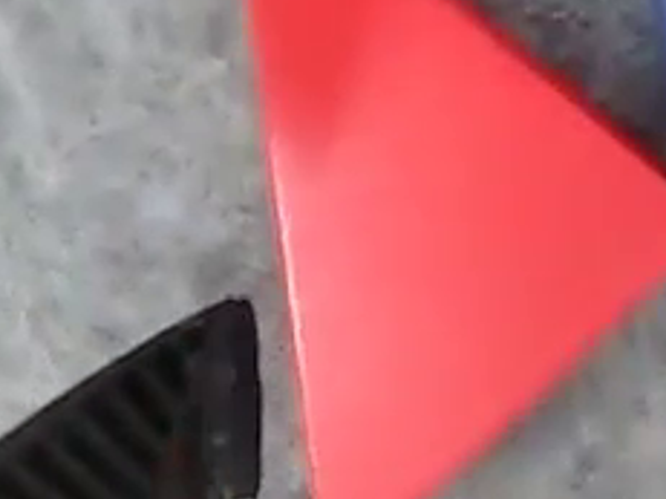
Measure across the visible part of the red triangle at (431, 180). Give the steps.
Real span ≈ 4.0 cm
Endpoints: (272, 202), (644, 153)
Span in the image = √((644 − 272)² + (202 − 153)²) = 375 px
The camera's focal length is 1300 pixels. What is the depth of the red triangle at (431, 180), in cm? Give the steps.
Depth = focal length × real span ÷ span in the image = 1300 × 4.0 ÷ 375 = 13.9 cm
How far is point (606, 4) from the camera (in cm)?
14.1
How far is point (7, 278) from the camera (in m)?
0.157
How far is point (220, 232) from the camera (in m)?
0.154
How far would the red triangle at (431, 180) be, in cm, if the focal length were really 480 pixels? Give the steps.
Depth = focal length × real span ÷ span in the image = 480 × 4.0 ÷ 375 = 5.1 cm
